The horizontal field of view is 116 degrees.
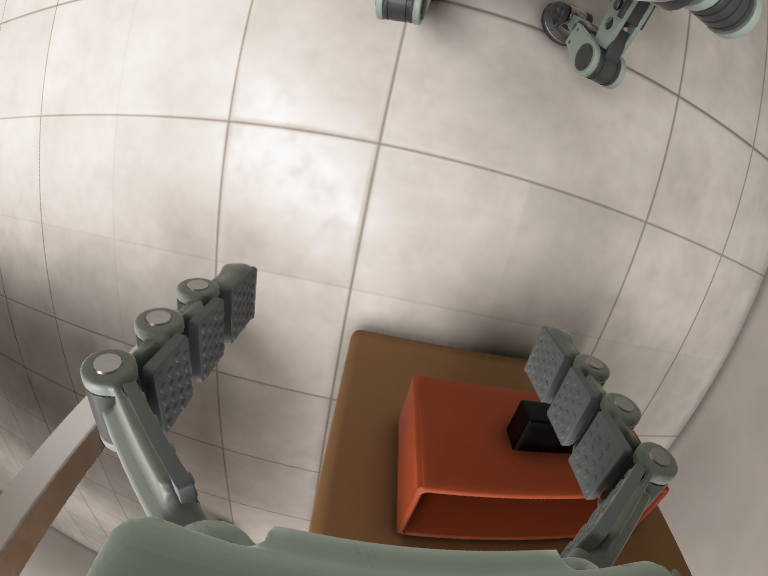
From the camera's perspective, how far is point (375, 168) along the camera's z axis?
68.4 cm

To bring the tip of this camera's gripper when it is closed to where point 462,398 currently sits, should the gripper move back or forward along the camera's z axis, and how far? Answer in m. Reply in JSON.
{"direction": "forward", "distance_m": 0.339}

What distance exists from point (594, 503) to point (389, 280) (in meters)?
0.559

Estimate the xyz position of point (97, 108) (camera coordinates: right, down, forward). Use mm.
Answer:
(-659, -413, 630)

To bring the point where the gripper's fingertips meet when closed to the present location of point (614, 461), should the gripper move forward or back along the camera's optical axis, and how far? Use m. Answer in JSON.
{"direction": "back", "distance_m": 0.065}

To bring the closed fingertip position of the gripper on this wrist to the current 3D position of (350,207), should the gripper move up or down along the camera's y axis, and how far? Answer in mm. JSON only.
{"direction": "up", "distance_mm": 168}

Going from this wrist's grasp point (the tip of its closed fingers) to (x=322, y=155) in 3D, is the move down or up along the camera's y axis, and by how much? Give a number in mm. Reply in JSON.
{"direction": "up", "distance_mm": 262}

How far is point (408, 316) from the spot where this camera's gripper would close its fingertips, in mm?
656

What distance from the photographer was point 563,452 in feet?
1.349

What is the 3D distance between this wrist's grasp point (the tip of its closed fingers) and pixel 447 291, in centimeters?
63.9

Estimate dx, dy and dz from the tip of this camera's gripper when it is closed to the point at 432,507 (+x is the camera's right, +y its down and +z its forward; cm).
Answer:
(5.4, 25.9, 26.7)

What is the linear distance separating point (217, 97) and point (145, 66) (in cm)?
20.6

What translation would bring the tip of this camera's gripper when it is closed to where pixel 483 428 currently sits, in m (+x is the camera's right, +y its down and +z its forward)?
(0.117, 0.161, 0.290)

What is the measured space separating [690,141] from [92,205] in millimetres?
1407

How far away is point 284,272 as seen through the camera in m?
0.773

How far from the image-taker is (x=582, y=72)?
442 mm

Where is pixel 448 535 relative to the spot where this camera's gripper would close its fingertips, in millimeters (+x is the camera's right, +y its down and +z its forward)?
(70, 279, 231)

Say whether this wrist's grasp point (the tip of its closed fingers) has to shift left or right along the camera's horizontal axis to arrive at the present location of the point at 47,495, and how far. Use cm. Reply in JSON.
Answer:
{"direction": "left", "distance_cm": 41.2}

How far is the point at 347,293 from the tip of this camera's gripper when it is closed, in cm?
64.3

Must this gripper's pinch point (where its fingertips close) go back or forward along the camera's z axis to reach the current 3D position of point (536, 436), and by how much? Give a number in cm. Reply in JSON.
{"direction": "forward", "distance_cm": 25.0}
